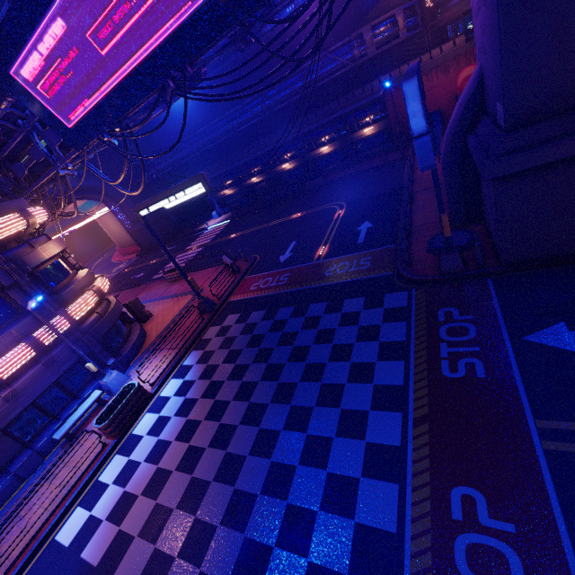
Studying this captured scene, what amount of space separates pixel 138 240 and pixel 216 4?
43498 mm

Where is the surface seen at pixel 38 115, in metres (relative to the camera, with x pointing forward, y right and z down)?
(13.79, -11.96, -8.25)

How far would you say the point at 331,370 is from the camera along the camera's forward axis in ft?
34.0

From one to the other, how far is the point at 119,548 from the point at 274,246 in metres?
18.7

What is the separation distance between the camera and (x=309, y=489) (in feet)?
24.6

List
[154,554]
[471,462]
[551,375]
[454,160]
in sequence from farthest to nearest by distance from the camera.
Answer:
[454,160] > [154,554] > [551,375] > [471,462]

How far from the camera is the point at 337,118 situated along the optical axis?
27.5 metres

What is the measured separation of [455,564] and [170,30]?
16.5 metres

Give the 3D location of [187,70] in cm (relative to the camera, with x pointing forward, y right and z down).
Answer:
(1099, -383, -830)

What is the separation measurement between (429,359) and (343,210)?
53.1 ft

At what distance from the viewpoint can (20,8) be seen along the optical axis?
406 inches

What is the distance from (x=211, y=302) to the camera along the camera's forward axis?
18.3 metres

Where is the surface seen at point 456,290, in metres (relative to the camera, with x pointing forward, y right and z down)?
(10.80, 6.36, 0.12)

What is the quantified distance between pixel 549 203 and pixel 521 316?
3607 millimetres

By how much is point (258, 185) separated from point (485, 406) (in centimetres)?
3671

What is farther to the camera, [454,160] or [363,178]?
[363,178]

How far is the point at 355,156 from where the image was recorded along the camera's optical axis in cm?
3219

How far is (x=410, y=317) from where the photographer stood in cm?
1074

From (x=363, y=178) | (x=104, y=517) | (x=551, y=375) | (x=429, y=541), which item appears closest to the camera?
(x=429, y=541)

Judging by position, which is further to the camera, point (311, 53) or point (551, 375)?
point (311, 53)

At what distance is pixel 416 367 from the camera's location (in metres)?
8.96

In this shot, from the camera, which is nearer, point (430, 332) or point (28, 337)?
point (430, 332)

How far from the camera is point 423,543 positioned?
227 inches
